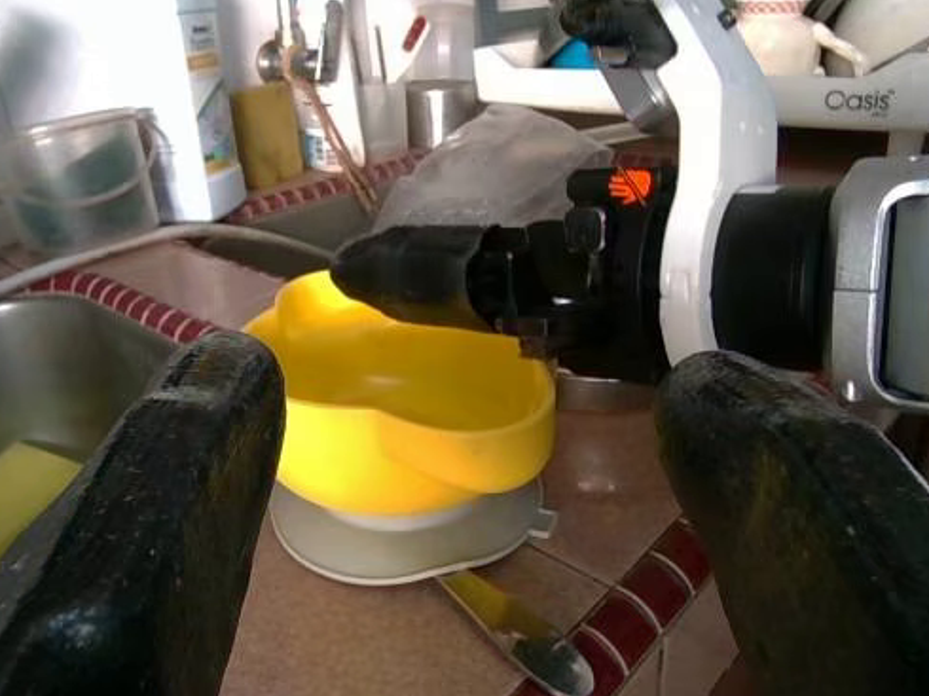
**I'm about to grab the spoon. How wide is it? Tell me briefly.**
Looks like 1.4 cm.

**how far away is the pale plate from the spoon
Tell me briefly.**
Best guess: 4.5 cm.

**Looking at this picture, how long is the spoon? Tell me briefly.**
Approximately 5.1 cm.

